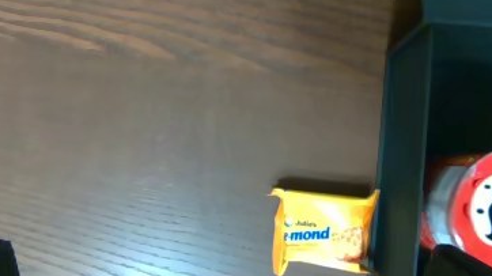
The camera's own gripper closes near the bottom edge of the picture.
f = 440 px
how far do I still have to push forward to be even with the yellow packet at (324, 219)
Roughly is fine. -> About 17 cm along the axis.
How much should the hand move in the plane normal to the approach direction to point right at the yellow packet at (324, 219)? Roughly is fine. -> Move the gripper 7 cm to the right and 13 cm down.
